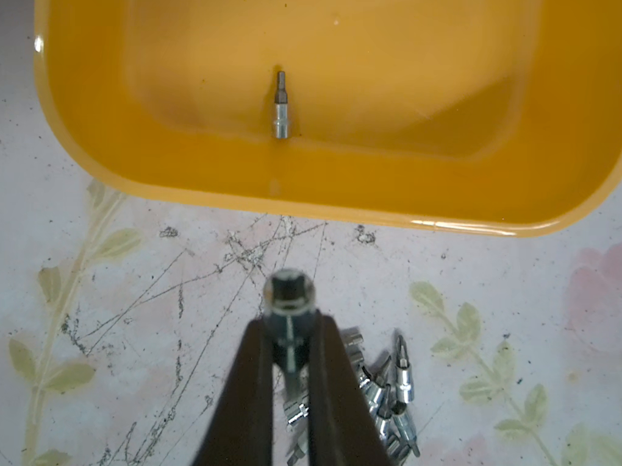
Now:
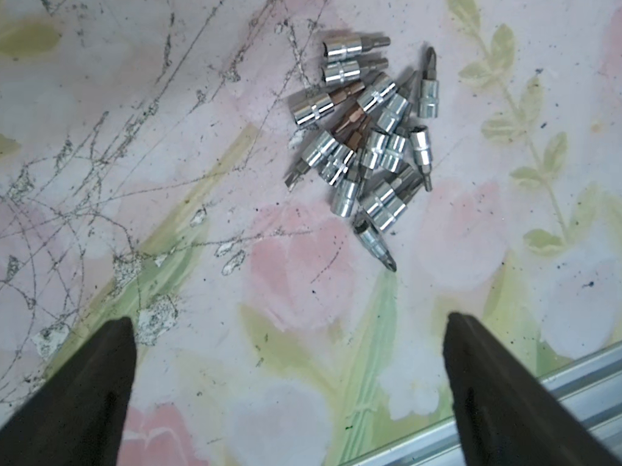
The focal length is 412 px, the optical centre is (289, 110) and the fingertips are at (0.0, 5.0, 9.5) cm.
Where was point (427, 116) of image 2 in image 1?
[403, 396]
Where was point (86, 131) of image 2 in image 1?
[121, 439]
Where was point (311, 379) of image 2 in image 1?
out of view
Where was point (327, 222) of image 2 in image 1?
out of view
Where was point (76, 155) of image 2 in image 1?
[114, 458]
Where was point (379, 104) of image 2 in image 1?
[359, 394]
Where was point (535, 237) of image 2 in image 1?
out of view
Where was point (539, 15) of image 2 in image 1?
[499, 289]
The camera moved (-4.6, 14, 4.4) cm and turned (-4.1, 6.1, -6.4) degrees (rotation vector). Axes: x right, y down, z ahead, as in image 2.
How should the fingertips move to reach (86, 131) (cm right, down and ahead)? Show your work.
Same point in image 1: (121, 439)
Lens distortion: small, but non-square pixels can throw off triangulation
Depth ~ 19.4 cm
Right of the camera = (x - centre x) * depth / focal length = (86 - 289) * 19.4 / 412 = -9.6 cm
Down from the camera = (y - centre y) * depth / focal length = (131 - 110) * 19.4 / 412 = 1.0 cm
From the fingertips = (right, down, depth) - fingertips = (-9.6, 1.0, 19.4) - (0.0, 5.0, 9.5) = (-9.6, -4.0, 9.9) cm
Is that point where the fingertips would close? no
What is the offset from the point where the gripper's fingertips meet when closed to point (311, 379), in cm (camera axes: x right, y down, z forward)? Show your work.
Same point in image 1: out of view, so can't triangulate
Depth ~ 23.2 cm
Right of the camera ~ 1.3 cm
Down from the camera ~ 14.3 cm
From the fingertips = (right, down, depth) - fingertips = (1.3, 14.3, 23.2) - (0.0, 5.0, 9.5) = (1.3, 9.3, 13.7) cm
Is that point where the fingertips would close? no
